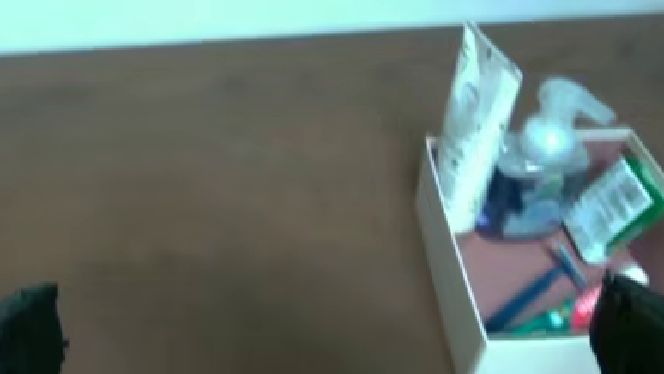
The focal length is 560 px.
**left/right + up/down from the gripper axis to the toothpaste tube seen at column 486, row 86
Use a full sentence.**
Aligning the claw with the toothpaste tube seen at column 486, row 86 in the gripper's frame takes 12.2 cm to the right and 8.8 cm down.

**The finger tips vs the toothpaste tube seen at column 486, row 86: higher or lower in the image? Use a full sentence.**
In the image, the finger tips appear lower than the toothpaste tube seen at column 486, row 86.

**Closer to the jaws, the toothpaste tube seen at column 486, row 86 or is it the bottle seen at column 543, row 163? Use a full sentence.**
Among the toothpaste tube seen at column 486, row 86 and the bottle seen at column 543, row 163, the end effector's fingertips are closer to the toothpaste tube.

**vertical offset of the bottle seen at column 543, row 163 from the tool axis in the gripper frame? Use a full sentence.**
The TCP, moving up or down in the gripper's frame to center on the bottle seen at column 543, row 163, needs to go 16.3 cm down.

